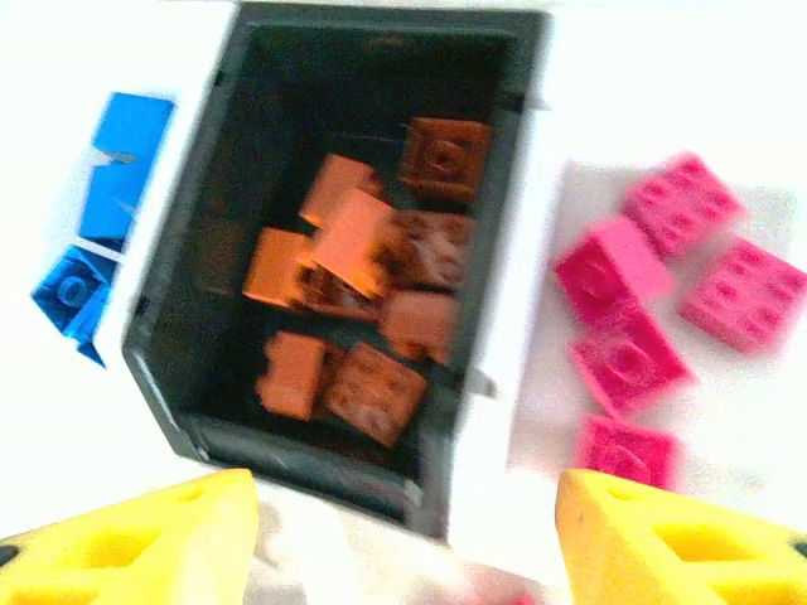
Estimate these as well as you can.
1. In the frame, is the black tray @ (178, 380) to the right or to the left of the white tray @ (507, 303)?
left
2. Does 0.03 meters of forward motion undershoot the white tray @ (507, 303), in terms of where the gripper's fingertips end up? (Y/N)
Y
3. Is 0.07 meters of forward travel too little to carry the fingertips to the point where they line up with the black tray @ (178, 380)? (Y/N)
Y
